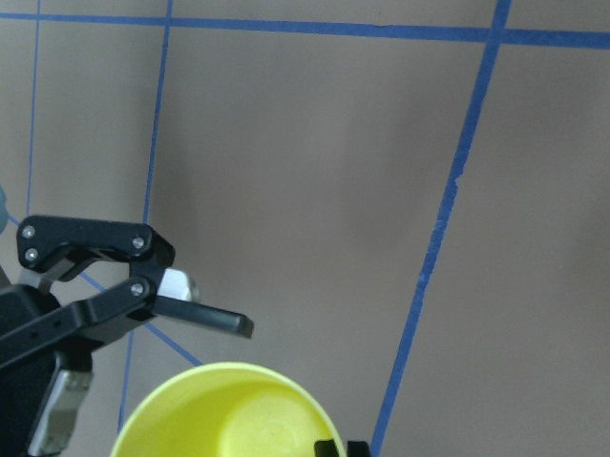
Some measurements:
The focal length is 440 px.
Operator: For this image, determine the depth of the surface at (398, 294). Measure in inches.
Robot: 14.6in
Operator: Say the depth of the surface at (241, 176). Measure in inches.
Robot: 18.8in
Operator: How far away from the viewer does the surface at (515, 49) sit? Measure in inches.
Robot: 11.9in
